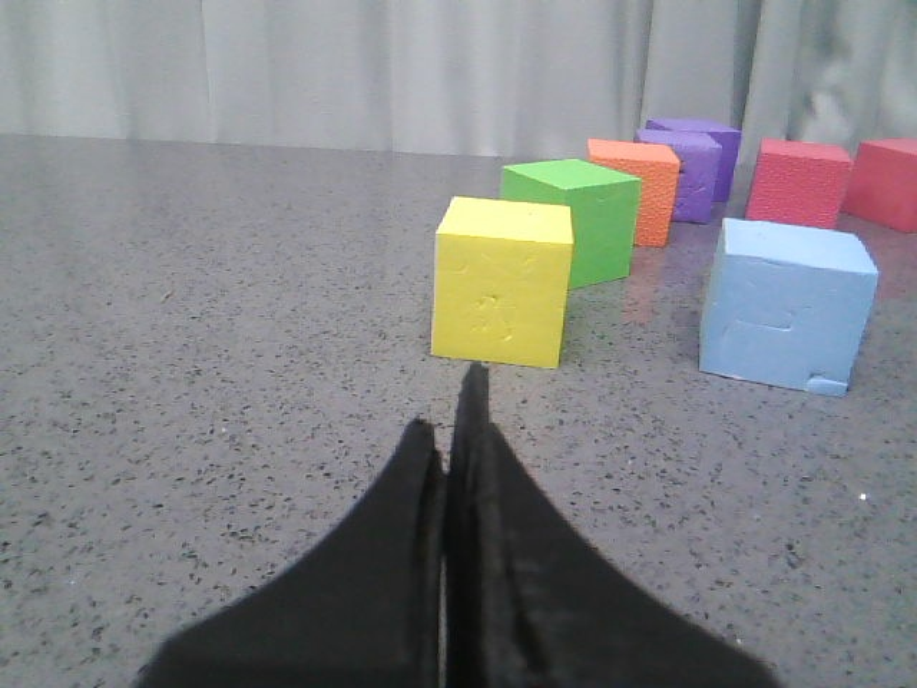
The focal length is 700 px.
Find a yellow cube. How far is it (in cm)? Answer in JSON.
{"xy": [505, 251], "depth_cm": 30.6}
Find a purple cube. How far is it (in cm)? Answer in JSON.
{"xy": [698, 154], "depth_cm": 53.0}
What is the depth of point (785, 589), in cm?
20.9
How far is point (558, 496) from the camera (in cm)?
24.2
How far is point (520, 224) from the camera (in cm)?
32.3
